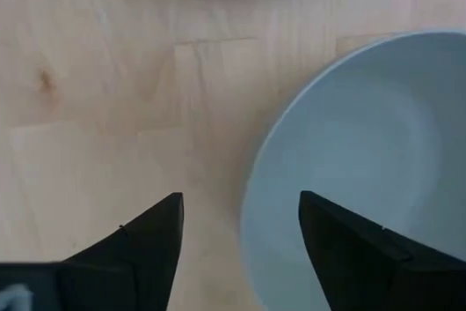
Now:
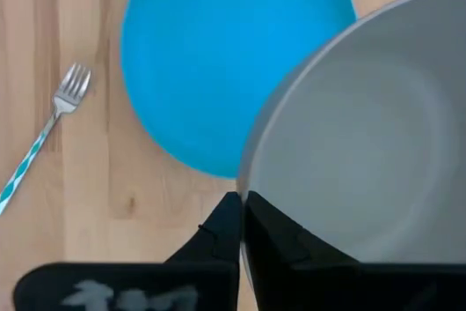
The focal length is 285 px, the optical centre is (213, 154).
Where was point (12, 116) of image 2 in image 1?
out of view
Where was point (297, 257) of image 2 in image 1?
on the gripper
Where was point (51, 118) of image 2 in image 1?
out of view
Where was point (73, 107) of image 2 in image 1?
out of view
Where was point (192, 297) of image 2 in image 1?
on the gripper
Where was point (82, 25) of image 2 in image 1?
out of view
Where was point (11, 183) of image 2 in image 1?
out of view
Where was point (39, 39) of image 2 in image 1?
out of view
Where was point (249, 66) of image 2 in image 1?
out of view
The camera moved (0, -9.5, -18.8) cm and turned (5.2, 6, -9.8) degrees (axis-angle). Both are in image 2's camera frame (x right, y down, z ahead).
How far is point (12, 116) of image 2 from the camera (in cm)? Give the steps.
Match in image 1: out of view, so can't triangulate
Depth by eye ≈ 27.2 cm
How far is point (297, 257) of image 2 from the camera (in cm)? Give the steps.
Match in image 1: it moves with the camera, so can't triangulate
Depth by eye ≈ 5.9 cm
